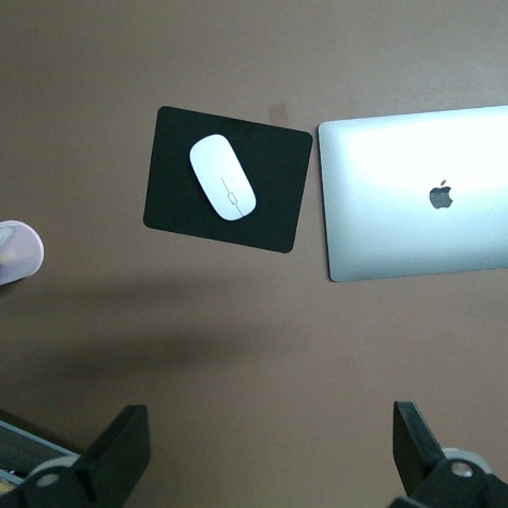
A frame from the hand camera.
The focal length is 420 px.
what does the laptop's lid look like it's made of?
smooth metal, probably aluminium
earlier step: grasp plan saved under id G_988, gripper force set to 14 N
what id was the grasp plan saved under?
G_988
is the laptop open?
no, the laptop is closed.
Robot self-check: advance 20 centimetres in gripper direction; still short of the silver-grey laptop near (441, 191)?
Yep.
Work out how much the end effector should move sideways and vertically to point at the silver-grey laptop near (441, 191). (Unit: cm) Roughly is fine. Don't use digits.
Nineteen centimetres to the right and eleven centimetres up.
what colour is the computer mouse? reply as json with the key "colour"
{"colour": "white"}
